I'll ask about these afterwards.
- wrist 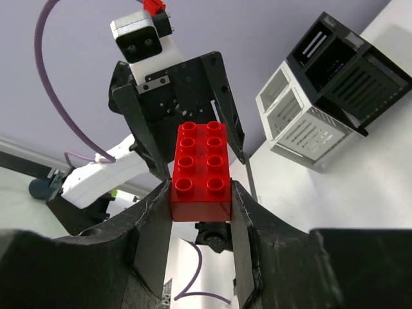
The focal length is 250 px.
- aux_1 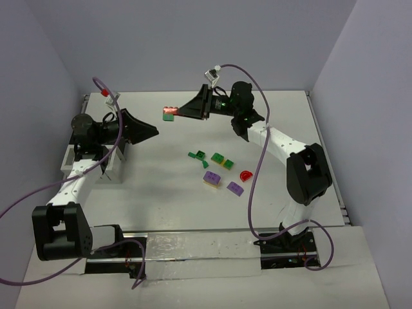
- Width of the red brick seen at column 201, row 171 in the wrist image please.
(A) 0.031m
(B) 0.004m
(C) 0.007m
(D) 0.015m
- A
